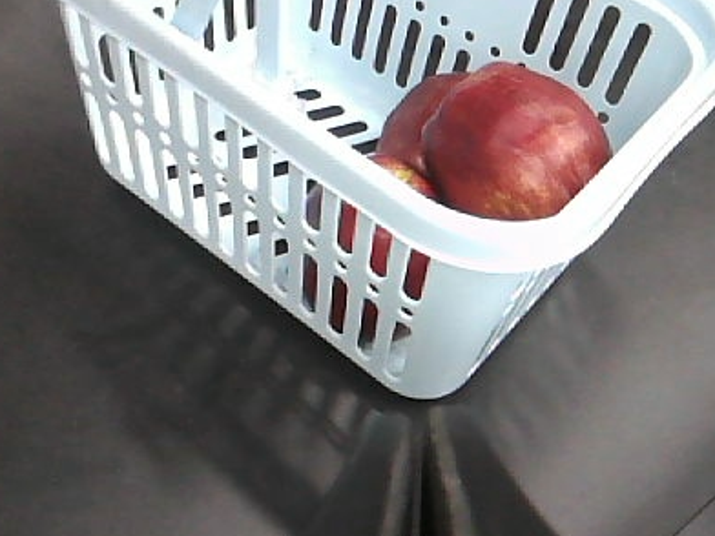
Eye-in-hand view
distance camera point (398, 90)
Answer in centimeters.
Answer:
49.9 centimeters
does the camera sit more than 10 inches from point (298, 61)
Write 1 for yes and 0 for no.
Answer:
1
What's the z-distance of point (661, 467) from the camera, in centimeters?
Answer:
39.5 centimeters
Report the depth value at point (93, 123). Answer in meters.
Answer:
0.414 meters
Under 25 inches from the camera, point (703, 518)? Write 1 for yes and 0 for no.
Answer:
1
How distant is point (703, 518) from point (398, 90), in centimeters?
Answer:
28.1 centimeters
